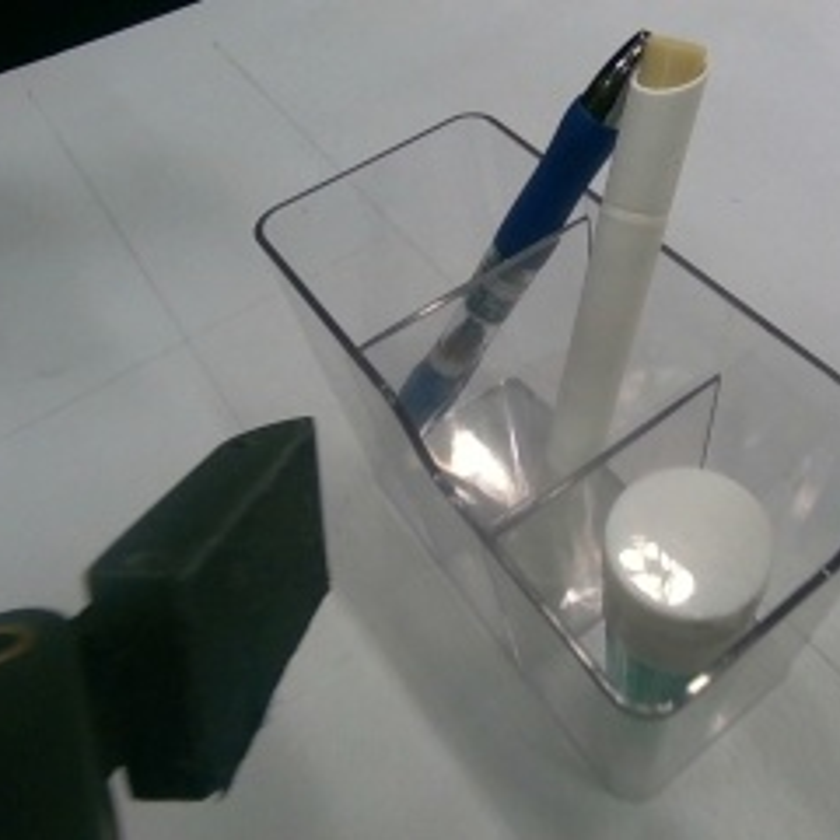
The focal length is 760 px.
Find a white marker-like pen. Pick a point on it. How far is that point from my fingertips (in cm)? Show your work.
Where the fingertips would meet: at (594, 463), depth ≈ 11.2 cm
White marker-like pen: at (631, 246), depth ≈ 14.8 cm
Ahead = object depth − fingertip depth = 14.8 − 11.2 = 3.6 cm
Right of the fingertips ≈ 1.0 cm
Down from the fingertips ≈ -4.0 cm
Distance = √(ahead² + right² + down²) = √(3.6² + 1.0² + (-4.0)²) = 5.5 cm
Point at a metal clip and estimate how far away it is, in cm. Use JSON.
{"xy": [614, 78], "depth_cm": 13.7}
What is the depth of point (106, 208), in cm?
33.2
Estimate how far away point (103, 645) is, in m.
0.064
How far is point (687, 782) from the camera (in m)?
0.185
